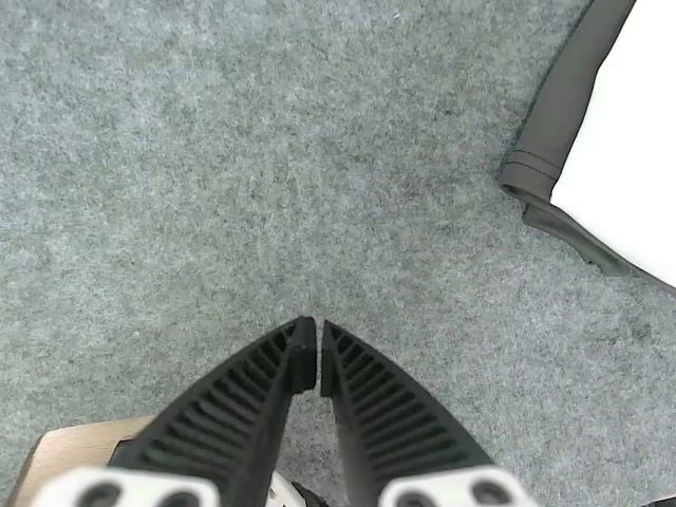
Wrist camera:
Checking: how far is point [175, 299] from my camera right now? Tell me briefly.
Looks like 236 mm.

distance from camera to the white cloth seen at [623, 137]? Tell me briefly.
235 mm.

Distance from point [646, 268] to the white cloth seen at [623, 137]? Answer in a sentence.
That's roughly 66 mm.

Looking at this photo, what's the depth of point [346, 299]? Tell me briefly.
Roughly 250 mm.

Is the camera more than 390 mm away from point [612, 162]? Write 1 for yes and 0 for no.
0

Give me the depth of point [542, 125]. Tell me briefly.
About 244 mm.

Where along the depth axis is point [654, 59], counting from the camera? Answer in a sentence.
The camera is 239 mm from point [654, 59].

